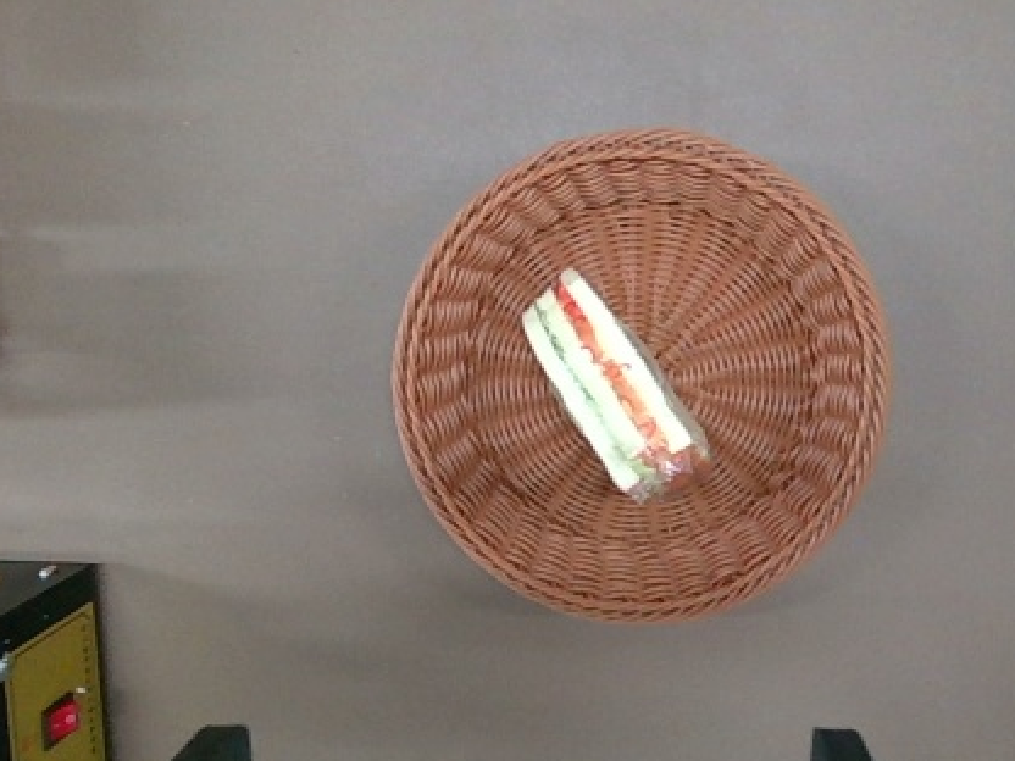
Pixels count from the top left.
The round reddish-brown wicker basket at 799,306 lands on which side, left or right, if the image is flipped top-to-bottom? Right.
If this photo were rotated 90 degrees clockwise, would the red button at 54,720 end up nearer the bottom or top? Top.
Imagine showing someone this image flipped left-to-right; which object would they see farther right, the sandwich or the red button at 54,720? The red button.
Trimming the image upward from its lower edge, which of the red button at 54,720 or the sandwich is the last to be trimmed off? The sandwich.
Hit the round reddish-brown wicker basket at 799,306 from its right side, as seen in the image: would it move toward the picture's middle? Yes.
